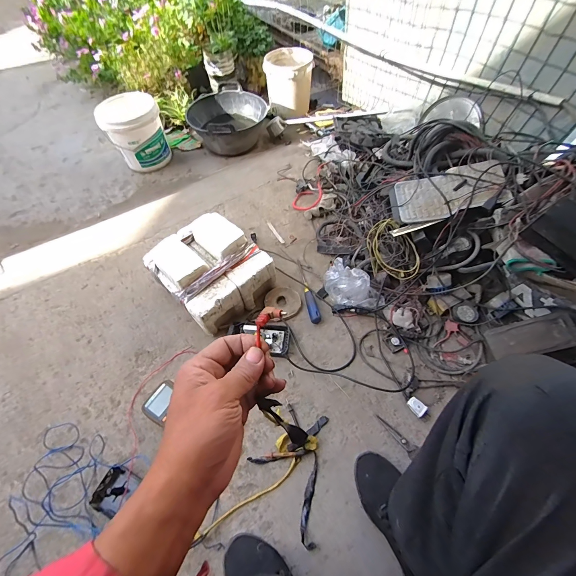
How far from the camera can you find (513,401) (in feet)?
0.923

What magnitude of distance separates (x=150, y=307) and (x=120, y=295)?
4.50 inches

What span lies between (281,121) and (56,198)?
103.6 cm

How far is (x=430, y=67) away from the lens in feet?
3.308

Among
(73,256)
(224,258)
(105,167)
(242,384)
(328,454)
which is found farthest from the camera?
(105,167)

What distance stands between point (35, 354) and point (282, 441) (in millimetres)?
711

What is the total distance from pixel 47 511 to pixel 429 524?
70.4 cm

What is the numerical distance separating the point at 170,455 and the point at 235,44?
1796 mm

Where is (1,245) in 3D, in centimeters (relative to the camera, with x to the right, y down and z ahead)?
(-108.1, -15.9, 111.0)

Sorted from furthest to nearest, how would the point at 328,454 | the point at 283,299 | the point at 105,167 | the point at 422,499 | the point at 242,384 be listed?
the point at 105,167
the point at 283,299
the point at 328,454
the point at 422,499
the point at 242,384

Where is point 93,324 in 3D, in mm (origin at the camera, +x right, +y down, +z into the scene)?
(-562, 104, 850)

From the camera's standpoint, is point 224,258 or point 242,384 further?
point 224,258

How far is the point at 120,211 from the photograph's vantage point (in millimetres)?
1210

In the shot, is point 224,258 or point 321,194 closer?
point 224,258

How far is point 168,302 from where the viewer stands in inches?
35.03

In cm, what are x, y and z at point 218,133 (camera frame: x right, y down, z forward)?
(-29.3, -64.9, 123.5)

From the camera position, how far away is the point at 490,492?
0.292 metres

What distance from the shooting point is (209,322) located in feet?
2.457

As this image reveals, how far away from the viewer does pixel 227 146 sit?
1.323 metres

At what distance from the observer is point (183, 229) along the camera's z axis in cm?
86.7

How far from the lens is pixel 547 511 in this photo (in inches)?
10.07

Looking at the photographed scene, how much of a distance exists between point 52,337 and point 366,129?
50.90 inches

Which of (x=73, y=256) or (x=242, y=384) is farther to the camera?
(x=73, y=256)
